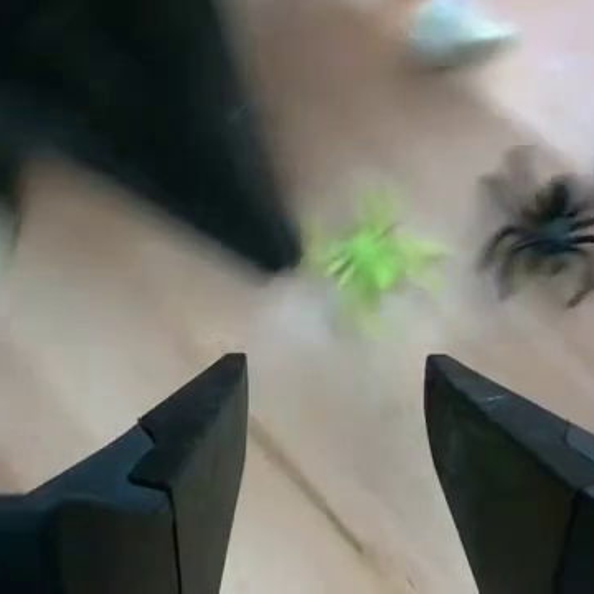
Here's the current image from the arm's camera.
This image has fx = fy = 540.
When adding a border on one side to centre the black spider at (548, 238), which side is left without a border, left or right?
left
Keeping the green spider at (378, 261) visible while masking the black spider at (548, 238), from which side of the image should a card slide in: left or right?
right
